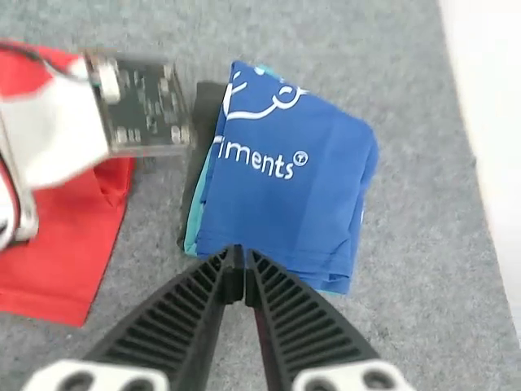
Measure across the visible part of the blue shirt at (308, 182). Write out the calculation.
Real span ≈ 14.0 cm
Edge pixels: (207, 154), (364, 198)
Apparent span = sqrt((364 - 207)^2 + (198 - 154)^2) = 163 px
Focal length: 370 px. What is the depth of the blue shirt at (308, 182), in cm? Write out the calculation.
Depth = focal length * real span / apparent span = 370 * 14.0 / 163 = 31.8 cm
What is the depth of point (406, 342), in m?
0.379
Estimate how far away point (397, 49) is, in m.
0.491
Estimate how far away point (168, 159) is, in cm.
32.6
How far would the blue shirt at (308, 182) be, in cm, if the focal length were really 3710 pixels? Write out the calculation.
Depth = focal length * real span / apparent span = 3710 * 14.0 / 163 = 318.7 cm
